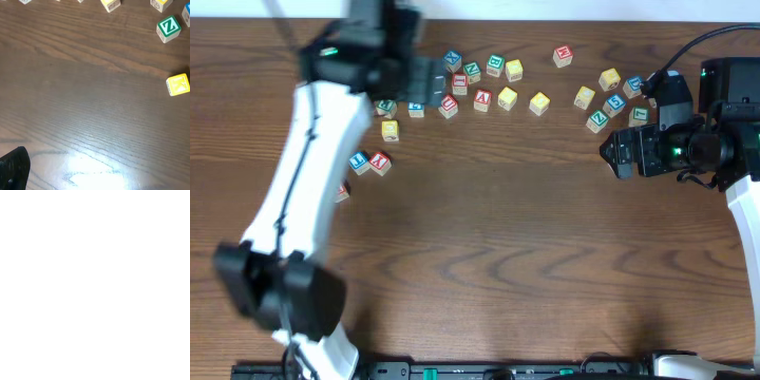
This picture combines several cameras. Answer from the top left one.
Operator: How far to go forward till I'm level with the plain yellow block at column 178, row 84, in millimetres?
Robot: 194 millimetres
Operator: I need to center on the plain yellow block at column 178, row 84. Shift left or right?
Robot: right
